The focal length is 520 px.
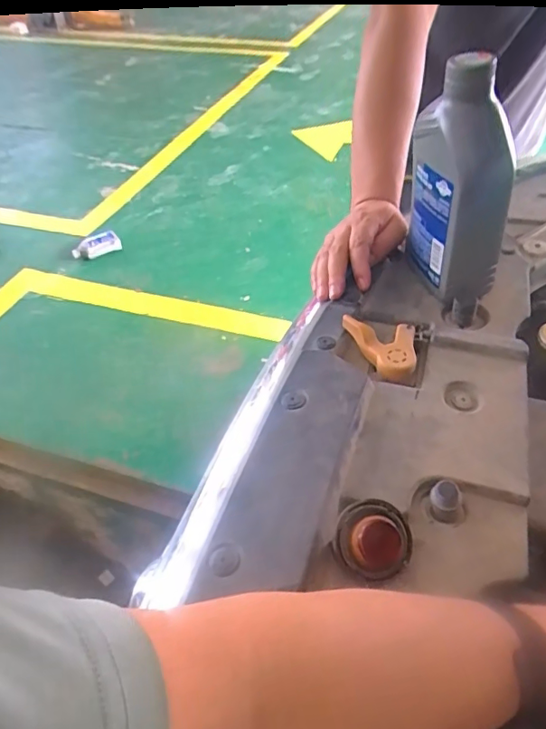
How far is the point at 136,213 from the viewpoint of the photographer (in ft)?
8.426

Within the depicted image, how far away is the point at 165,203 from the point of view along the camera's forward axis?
260.0 centimetres

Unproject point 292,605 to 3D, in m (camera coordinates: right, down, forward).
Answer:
(0.008, 0.100, 0.213)

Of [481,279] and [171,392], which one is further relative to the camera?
[171,392]

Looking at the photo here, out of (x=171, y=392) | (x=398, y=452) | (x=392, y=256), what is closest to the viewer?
(x=398, y=452)

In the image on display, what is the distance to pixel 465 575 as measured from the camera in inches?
13.89

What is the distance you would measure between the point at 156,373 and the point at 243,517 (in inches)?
60.71

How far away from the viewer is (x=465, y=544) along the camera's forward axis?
369 mm

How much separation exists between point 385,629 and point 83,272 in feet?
7.672

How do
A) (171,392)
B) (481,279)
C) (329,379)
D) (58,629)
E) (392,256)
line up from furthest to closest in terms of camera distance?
(171,392), (392,256), (481,279), (329,379), (58,629)

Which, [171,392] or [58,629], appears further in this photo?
[171,392]

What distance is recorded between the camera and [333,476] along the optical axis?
0.396 m

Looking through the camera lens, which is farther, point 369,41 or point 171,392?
point 171,392

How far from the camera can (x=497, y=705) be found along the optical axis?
0.803ft

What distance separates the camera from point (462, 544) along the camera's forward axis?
36.9cm

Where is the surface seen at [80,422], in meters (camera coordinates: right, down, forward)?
(-0.690, 0.208, 1.840)

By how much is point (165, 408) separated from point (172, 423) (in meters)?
0.061

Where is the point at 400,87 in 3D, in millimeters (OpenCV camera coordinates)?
(145, -316, 588)

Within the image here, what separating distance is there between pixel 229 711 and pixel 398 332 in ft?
1.281

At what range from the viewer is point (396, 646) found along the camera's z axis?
0.724ft

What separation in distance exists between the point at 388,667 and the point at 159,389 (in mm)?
1636

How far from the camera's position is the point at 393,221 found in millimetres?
582

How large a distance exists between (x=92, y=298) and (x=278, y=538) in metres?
2.055
